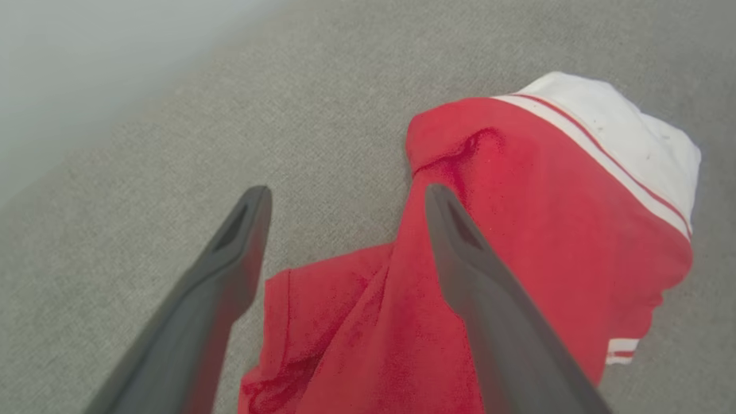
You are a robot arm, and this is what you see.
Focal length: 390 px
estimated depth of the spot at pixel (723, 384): 21.5 centimeters
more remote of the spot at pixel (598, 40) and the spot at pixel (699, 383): The spot at pixel (598, 40)
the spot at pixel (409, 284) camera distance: 19.3 centimeters
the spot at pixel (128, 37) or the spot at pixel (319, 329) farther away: The spot at pixel (128, 37)
